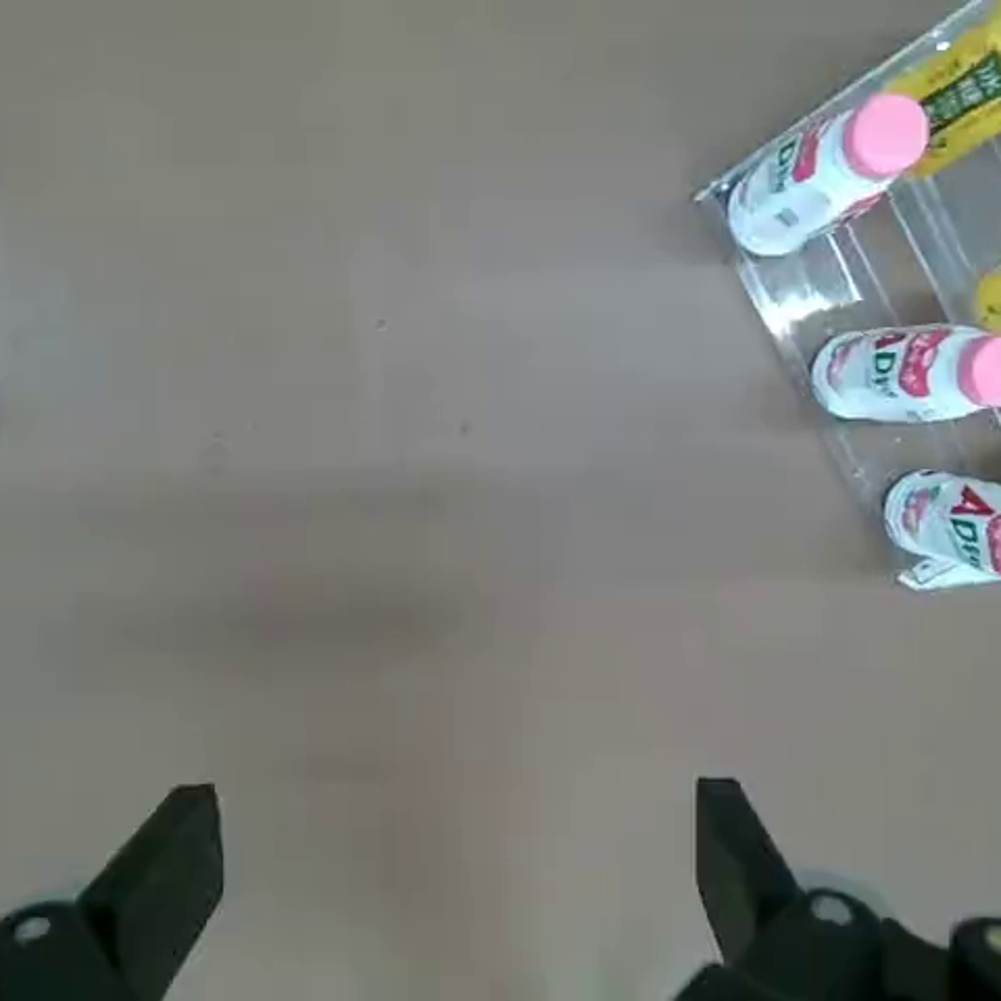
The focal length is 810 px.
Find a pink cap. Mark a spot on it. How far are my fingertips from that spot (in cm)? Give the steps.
Where the fingertips would meet: pixel (465, 787), depth ≈ 15.6 cm
Pink cap: pixel (889, 126), depth ≈ 41.4 cm
Ahead = object depth - fingertip depth = 41.4 - 15.6 = 25.8 cm
Right of the fingertips ≈ 20.5 cm
Down from the fingertips ≈ -25.0 cm
Distance = √(ahead² + right² + down²) = √(25.8² + 20.5² + (-25.0)²) = 41.4 cm
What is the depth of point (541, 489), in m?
0.640
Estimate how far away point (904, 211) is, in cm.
60.0
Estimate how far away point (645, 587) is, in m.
0.653
